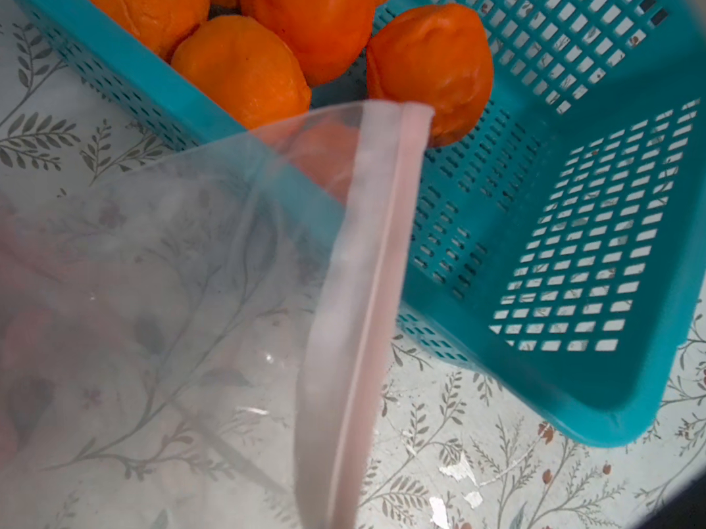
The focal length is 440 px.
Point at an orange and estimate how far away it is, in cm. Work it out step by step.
Position in the image: (429, 57)
Endpoints: (386, 25), (486, 104)
Apparent size = √((486 − 386)² + (104 − 25)²) = 127 px
Actual size ≈ 6.8 cm
Distance from the camera = focal length × actual size ÷ apparent size = 440 × 6.8 ÷ 127 = 23.6 cm
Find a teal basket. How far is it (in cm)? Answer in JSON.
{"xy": [574, 202], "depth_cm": 27.9}
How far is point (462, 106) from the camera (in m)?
0.24
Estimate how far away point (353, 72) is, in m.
0.29
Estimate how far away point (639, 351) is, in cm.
18.4
